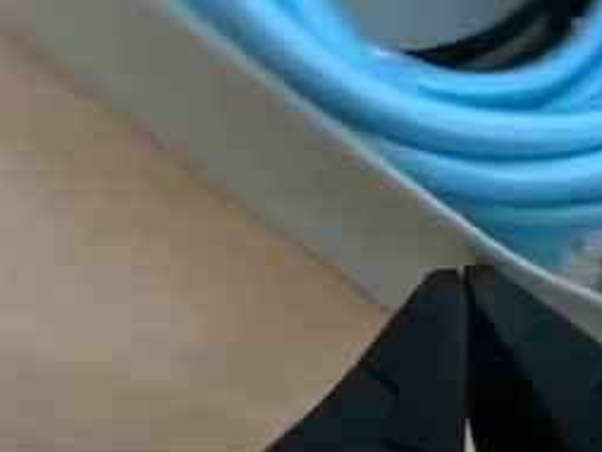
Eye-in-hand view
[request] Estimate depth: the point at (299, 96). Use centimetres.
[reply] 11.0cm, roughly.
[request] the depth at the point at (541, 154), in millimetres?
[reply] About 117mm from the camera.
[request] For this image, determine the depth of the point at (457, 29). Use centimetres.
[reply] Maybe 15.8cm.
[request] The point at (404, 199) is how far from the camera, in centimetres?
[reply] Somewhere near 11.3cm.
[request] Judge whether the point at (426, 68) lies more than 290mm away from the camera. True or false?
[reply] False.
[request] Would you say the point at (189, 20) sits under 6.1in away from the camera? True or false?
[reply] True.
